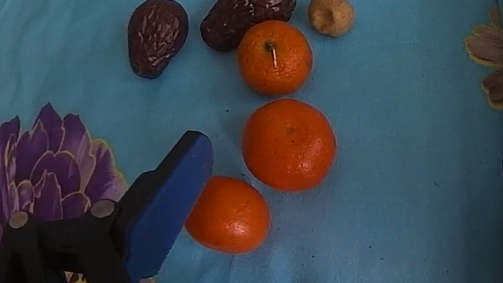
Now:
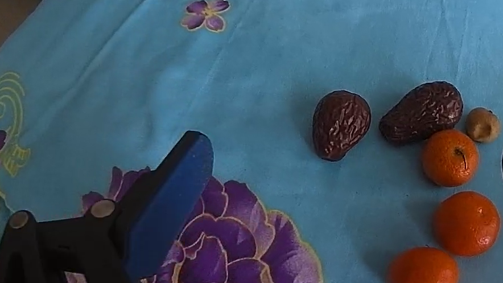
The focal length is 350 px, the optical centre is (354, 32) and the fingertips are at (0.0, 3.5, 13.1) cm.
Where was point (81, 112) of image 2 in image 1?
out of view
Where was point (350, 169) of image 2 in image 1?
[171, 86]
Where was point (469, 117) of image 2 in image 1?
[311, 4]
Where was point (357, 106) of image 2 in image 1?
[159, 11]
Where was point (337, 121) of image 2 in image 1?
[140, 32]
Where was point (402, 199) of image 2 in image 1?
[220, 115]
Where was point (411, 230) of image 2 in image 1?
[229, 155]
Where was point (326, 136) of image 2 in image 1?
[134, 50]
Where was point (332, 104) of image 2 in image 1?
[139, 15]
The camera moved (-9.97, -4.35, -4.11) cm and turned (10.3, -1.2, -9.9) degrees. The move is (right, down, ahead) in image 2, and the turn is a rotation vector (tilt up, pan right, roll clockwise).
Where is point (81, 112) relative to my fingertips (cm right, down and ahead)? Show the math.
Same point in image 1: out of view, so can't triangulate
Estimated depth: about 19.2 cm
Right of the camera: about -19.9 cm
Down from the camera: about 5.8 cm
From the fingertips = (right, down, depth) - fingertips = (-19.9, 5.8, 19.2) - (0.0, 3.5, 13.1) = (-19.9, 2.3, 6.1) cm
Would the fingertips close on that exact spot? no
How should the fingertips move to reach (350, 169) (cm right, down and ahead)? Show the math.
Same point in image 1: (171, 86)
Lens distortion: too large to triangulate
Estimated depth: about 20.5 cm
Right of the camera: about -0.3 cm
Down from the camera: about 8.5 cm
From the fingertips = (right, down, depth) - fingertips = (-0.3, 8.5, 20.5) - (0.0, 3.5, 13.1) = (-0.3, 5.0, 7.4) cm
Would the fingertips close on that exact spot? no
